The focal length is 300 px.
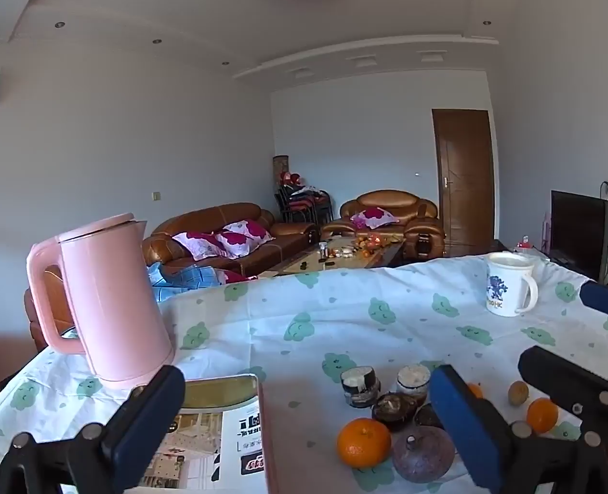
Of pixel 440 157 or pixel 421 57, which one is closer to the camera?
pixel 421 57

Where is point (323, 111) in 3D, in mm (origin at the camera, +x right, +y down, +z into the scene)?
(307, -2212, 4416)

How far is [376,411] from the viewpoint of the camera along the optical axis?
244mm

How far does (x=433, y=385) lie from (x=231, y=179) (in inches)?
157.68

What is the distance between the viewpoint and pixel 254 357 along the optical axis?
392 mm

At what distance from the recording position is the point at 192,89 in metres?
3.120

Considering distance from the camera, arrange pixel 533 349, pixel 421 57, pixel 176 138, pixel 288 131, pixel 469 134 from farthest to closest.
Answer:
pixel 288 131, pixel 469 134, pixel 421 57, pixel 176 138, pixel 533 349

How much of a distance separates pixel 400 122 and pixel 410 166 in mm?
705

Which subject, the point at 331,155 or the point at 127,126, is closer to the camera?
the point at 127,126

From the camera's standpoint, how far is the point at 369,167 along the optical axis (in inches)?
170.31

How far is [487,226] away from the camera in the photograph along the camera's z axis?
3843mm

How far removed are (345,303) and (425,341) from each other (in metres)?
0.165

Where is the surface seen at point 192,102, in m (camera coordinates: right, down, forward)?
(-1.345, -1.808, 3.143)

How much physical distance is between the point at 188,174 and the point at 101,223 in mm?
3152

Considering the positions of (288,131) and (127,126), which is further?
(288,131)

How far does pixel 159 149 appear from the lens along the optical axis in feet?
9.053

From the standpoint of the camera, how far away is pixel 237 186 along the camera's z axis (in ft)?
12.988

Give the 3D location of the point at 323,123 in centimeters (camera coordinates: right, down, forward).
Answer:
(29.9, -200.5, 445.7)

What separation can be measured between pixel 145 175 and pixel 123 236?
2.747 metres

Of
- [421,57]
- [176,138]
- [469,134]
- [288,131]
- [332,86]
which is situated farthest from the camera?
[288,131]

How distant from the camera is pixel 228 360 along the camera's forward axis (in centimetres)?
38.4

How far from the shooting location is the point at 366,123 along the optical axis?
4.210 m

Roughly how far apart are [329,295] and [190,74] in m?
3.706
